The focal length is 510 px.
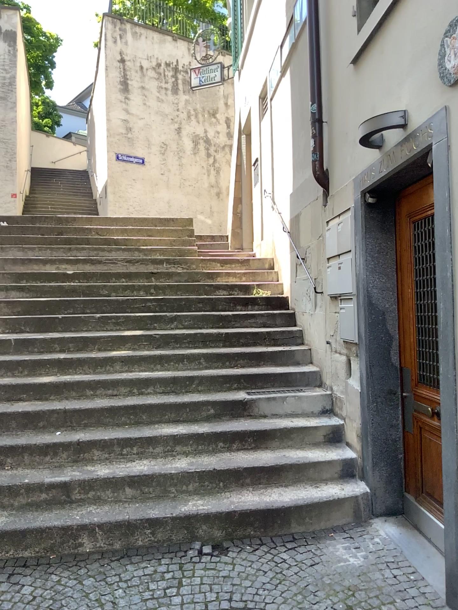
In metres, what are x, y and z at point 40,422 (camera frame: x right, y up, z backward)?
(-1.40, -0.88, -3.76)

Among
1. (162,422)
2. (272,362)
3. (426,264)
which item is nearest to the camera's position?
(426,264)

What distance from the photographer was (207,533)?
306cm

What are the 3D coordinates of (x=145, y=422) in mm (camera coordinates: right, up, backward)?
(-641, -900, -3857)

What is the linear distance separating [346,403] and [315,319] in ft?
3.41

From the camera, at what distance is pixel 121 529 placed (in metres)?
3.04

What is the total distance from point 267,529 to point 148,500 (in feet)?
2.50

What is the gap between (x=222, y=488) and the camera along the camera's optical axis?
333 centimetres

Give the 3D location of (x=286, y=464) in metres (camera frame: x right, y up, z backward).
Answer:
(0.39, -1.12, -3.53)

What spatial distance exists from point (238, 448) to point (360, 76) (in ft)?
8.82

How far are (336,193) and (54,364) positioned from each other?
8.98ft

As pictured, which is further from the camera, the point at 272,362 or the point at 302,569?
the point at 272,362

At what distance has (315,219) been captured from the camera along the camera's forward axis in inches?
179

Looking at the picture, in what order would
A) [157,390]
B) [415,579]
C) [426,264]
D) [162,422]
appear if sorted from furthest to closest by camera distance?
[157,390]
[162,422]
[426,264]
[415,579]

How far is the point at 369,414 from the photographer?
3426 mm

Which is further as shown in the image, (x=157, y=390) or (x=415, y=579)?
(x=157, y=390)

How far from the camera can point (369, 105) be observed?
3158mm

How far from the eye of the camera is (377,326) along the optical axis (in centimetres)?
339

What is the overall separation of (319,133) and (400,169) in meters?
1.52

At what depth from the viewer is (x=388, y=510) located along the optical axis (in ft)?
11.2

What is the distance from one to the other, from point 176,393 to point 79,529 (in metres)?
1.40

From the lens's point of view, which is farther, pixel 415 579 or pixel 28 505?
pixel 28 505

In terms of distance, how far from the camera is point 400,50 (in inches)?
107
